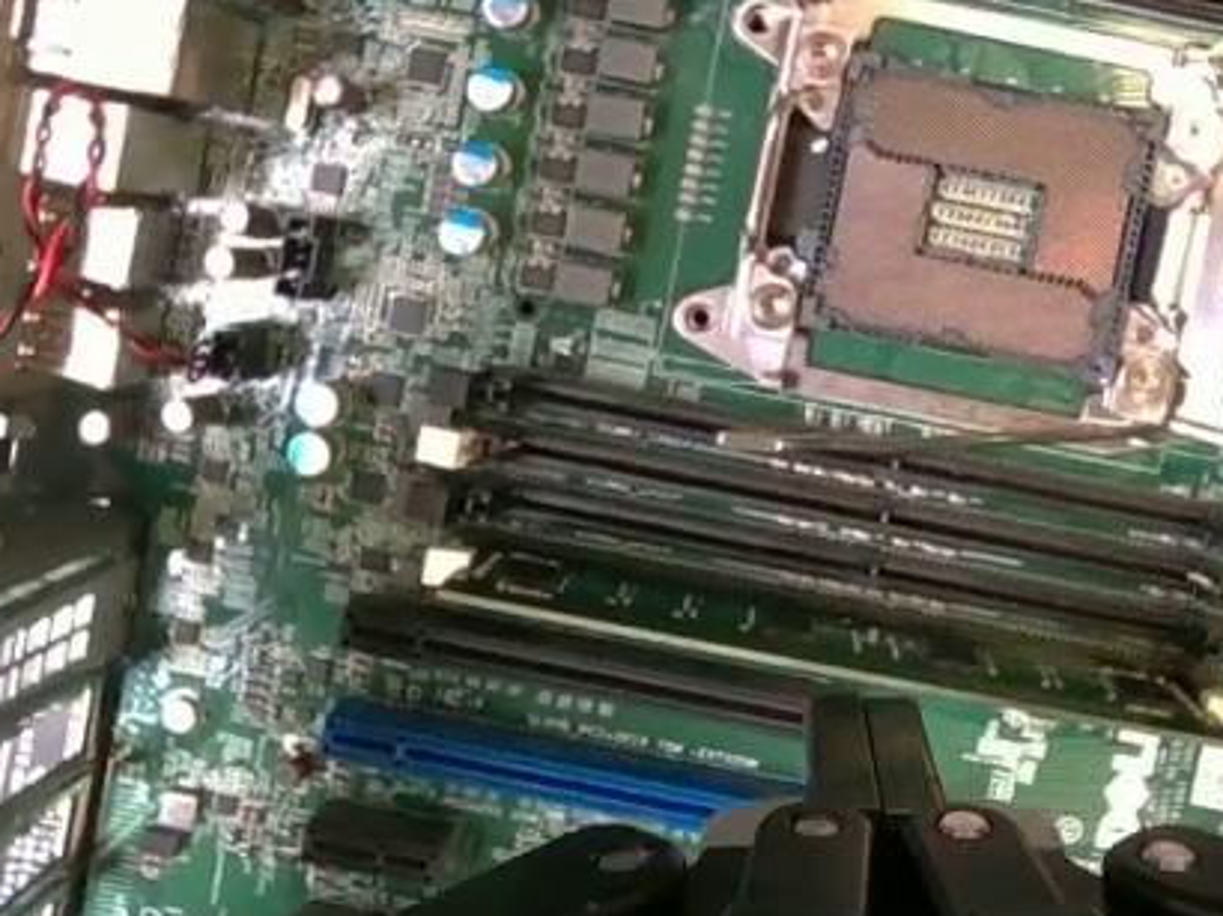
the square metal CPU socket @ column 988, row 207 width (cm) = 5.8
